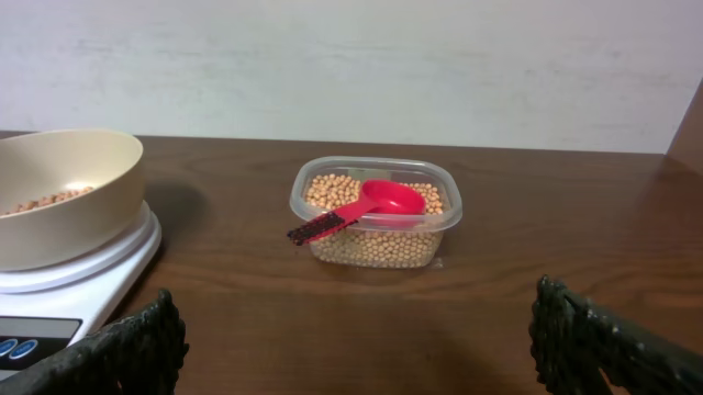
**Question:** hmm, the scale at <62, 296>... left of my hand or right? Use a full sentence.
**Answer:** From the hand's current position, the scale is to the left.

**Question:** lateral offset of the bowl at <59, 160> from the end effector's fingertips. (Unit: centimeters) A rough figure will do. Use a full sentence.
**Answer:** I need to move sideways to line up with the bowl at <59, 160>, and the move is 30 centimeters left.

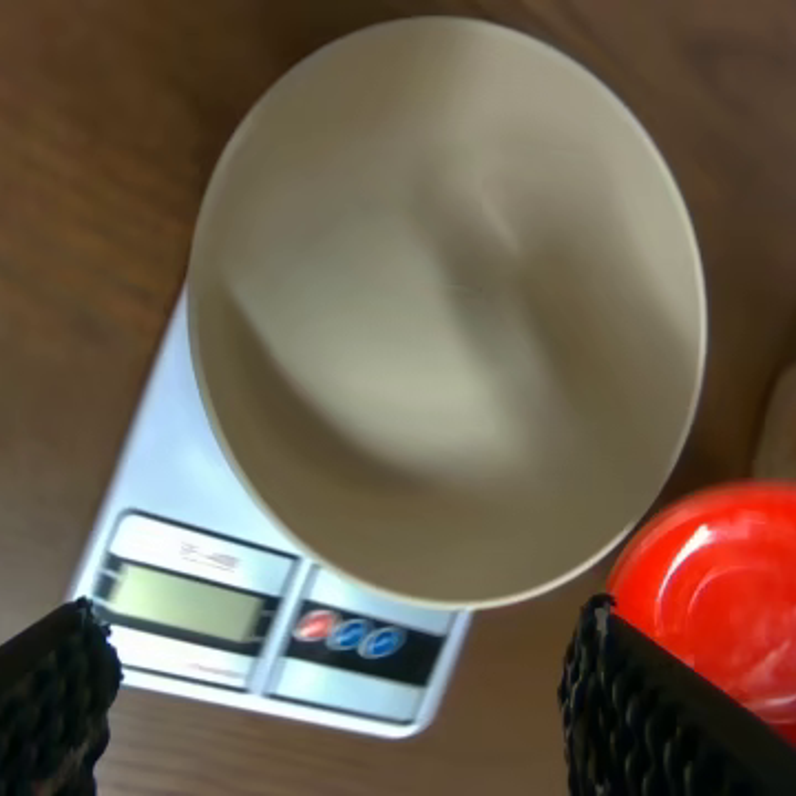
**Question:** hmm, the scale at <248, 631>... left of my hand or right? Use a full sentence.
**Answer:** From the hand's current position, the scale is to the left.

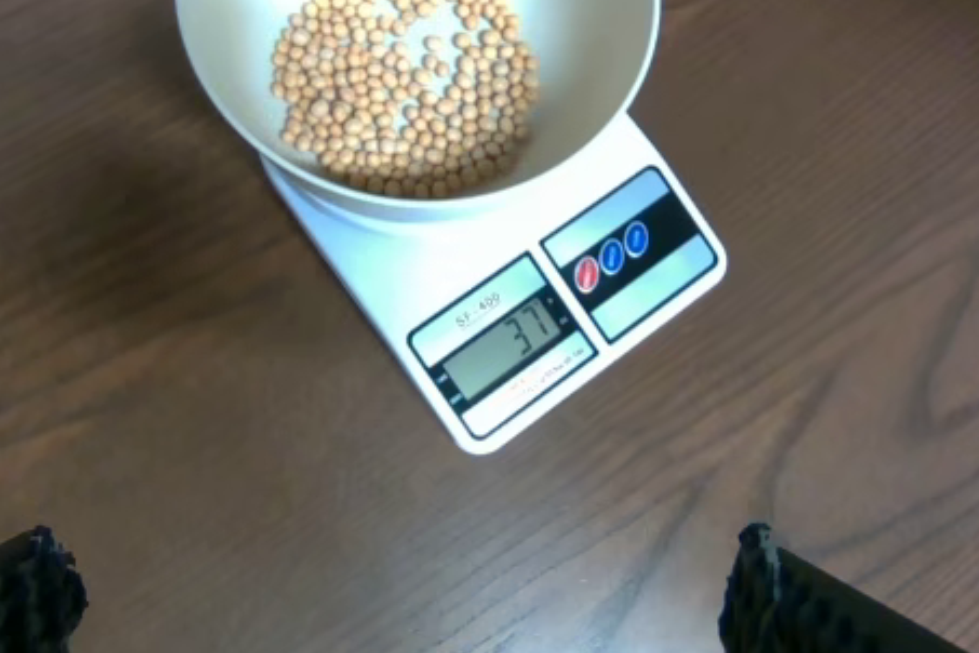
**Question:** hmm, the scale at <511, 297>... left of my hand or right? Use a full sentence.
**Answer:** From the hand's current position, the scale is to the right.

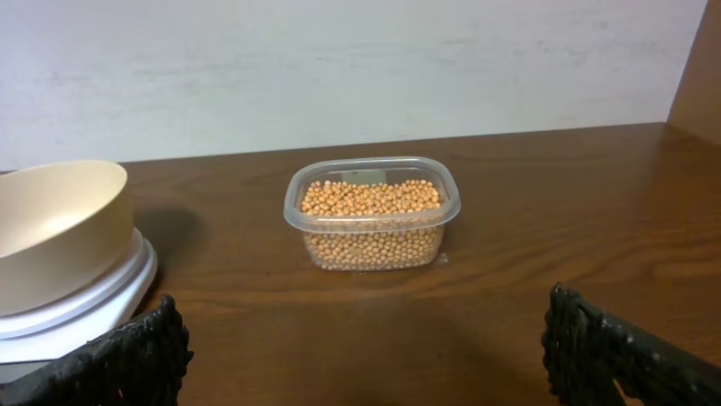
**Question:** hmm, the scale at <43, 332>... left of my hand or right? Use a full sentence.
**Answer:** From the hand's current position, the scale is to the left.

